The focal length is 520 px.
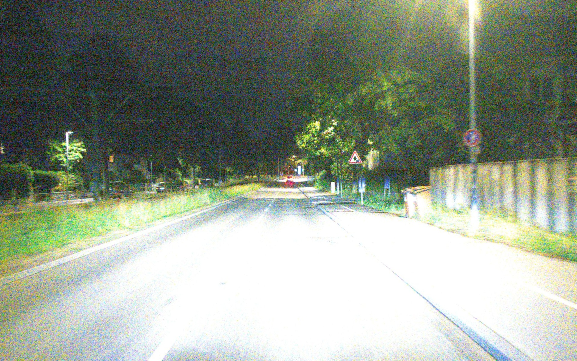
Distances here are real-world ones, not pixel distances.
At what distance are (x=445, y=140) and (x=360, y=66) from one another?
519 centimetres

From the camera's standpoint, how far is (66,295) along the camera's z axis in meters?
7.07

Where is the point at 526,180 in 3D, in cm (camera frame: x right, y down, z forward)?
(542, 0, 1171)

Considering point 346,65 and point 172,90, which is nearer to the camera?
point 346,65

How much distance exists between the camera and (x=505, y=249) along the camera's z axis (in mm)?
10381

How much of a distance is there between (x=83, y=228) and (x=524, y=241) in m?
10.2

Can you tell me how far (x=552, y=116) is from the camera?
2599cm

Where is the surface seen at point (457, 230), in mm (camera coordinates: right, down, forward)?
(4709, 1315, 14387)

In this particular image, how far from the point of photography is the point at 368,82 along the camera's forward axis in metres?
28.0

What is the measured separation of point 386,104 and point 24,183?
3230 cm

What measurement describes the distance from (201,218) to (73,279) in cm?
1426

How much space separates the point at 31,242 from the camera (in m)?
10.1

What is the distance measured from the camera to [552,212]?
10857 mm

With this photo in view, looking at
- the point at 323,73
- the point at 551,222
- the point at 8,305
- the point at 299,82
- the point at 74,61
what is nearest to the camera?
the point at 8,305

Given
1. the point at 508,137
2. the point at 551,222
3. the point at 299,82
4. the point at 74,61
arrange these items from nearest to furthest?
the point at 551,222
the point at 508,137
the point at 74,61
the point at 299,82

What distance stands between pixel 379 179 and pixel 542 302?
38.8 metres

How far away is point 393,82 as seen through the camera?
2232 centimetres

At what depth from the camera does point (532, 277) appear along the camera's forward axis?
7378 millimetres

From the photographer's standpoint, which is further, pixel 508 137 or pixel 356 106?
pixel 508 137

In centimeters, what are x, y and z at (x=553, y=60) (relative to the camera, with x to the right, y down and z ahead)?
(1322, -571, 2577)

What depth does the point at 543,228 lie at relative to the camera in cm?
1088

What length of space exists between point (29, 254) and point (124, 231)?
4771 mm

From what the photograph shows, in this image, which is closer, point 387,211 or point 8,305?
point 8,305
